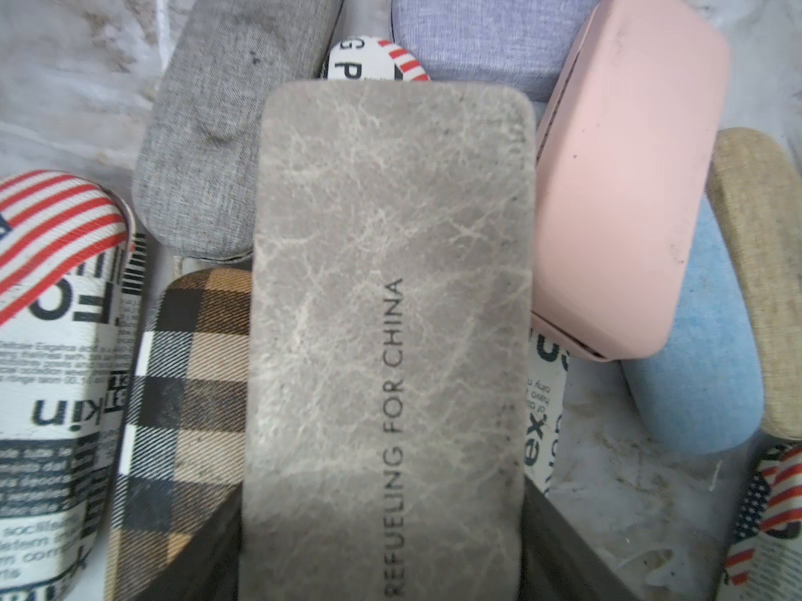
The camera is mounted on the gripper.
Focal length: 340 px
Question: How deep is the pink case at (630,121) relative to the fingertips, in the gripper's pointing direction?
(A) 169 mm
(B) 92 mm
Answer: B

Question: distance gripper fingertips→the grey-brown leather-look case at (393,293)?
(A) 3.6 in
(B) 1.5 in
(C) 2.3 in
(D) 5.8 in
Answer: C

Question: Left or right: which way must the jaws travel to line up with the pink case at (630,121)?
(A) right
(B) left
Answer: A

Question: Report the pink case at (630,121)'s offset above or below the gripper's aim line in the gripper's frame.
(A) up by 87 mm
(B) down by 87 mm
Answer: A

